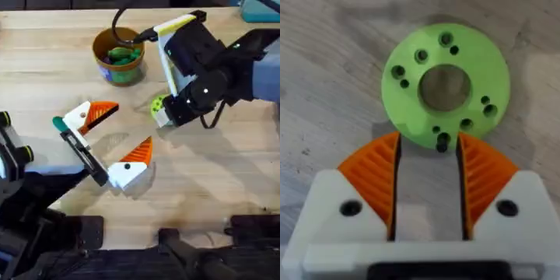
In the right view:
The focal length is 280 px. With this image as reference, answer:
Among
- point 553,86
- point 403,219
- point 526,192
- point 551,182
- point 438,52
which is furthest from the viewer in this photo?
point 403,219

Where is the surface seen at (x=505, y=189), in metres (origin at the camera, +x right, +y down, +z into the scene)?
(0.040, 0.023, 0.132)

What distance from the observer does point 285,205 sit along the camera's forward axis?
26.6 centimetres

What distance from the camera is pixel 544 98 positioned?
214 mm

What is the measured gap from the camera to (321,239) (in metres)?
0.112

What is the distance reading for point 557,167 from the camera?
23.2cm

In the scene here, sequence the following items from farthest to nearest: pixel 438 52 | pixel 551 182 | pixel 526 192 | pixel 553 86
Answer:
pixel 551 182
pixel 553 86
pixel 438 52
pixel 526 192

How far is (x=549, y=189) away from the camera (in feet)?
0.782

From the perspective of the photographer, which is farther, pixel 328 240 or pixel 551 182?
pixel 551 182

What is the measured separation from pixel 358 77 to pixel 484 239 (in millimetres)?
157

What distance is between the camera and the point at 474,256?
10.3 cm

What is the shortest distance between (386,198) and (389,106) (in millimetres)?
85

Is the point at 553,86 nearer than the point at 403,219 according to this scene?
Yes

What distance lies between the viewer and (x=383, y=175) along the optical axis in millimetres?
150

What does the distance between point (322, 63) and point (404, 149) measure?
9.3cm

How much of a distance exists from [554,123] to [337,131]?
173 mm

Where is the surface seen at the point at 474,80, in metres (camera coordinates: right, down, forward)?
(0.037, -0.041, 0.194)

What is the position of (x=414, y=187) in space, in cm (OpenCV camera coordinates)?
(-0.5, 4.1, 24.8)

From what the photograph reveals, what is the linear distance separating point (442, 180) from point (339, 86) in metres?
0.114

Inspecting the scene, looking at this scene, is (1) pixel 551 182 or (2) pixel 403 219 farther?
(2) pixel 403 219

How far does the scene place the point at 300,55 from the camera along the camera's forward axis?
217 millimetres

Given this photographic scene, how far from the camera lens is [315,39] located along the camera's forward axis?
21.3 centimetres

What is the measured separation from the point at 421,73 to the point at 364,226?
11.3 centimetres
